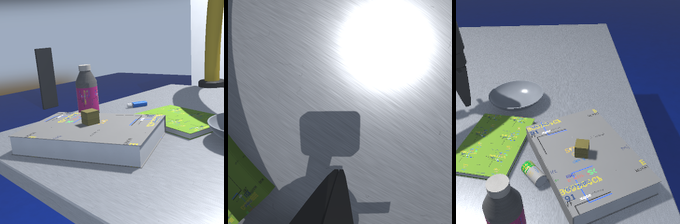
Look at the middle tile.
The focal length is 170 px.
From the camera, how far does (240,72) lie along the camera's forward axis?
4.68 inches

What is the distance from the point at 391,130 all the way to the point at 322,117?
4.8 cm

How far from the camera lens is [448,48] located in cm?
9.7

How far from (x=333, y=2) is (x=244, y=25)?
0.241 feet

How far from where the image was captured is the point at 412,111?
0.11 m

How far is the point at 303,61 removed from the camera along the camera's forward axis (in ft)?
0.37

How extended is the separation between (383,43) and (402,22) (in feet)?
0.07

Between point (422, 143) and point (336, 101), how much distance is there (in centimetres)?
6.7

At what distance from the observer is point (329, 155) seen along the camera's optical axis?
12.0 centimetres

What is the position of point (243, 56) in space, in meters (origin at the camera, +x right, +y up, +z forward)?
(-0.076, 0.043, 0.116)

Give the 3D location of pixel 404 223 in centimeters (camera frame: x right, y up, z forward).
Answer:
(5.5, -10.0, 12.3)

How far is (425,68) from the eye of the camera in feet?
0.34

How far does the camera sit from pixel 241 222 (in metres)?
0.15

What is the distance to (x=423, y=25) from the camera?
9.7 centimetres

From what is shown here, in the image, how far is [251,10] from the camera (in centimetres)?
11.0

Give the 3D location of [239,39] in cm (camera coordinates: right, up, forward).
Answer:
(-8.2, 5.7, 11.5)
